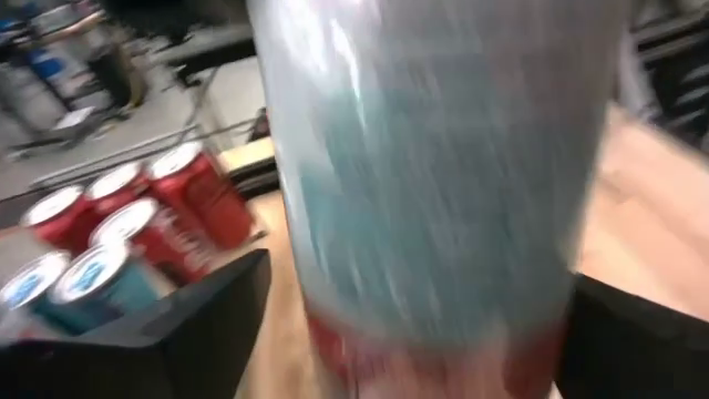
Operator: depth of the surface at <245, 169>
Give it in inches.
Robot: It's 24.3 inches away.
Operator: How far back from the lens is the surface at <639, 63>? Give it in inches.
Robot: Maybe 21.4 inches.
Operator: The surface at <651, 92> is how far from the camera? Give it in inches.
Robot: Approximately 22.3 inches.
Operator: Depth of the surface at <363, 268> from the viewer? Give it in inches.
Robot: 2.4 inches or so.
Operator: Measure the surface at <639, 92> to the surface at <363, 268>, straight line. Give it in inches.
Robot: Looks like 22.8 inches.
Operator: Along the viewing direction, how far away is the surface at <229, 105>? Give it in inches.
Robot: Depth: 119.0 inches.
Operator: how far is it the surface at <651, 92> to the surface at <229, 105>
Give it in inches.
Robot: ~117.2 inches
